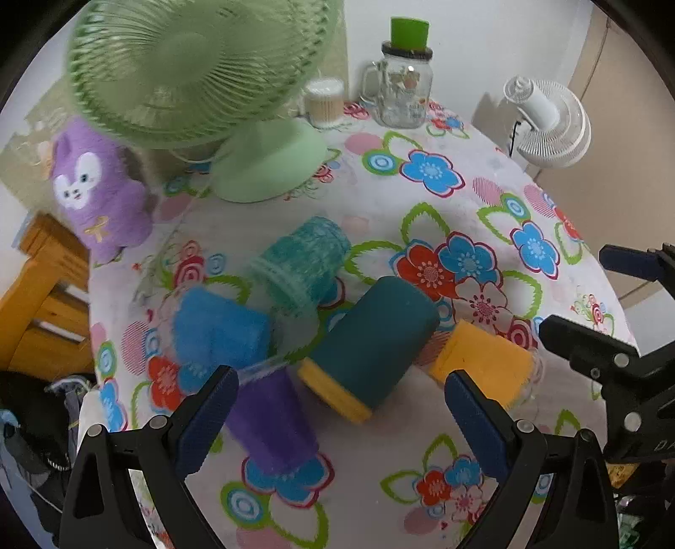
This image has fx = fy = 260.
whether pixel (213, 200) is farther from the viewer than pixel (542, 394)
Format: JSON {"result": true}
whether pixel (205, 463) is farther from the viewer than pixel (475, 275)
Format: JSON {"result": false}
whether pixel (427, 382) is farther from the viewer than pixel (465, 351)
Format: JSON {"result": true}
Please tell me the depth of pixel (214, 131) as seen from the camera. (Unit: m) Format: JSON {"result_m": 0.172}
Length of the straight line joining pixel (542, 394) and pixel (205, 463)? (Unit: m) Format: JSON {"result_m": 0.354}
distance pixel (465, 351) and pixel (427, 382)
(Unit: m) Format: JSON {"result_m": 0.058}
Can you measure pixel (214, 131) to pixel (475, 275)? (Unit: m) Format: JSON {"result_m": 0.291}
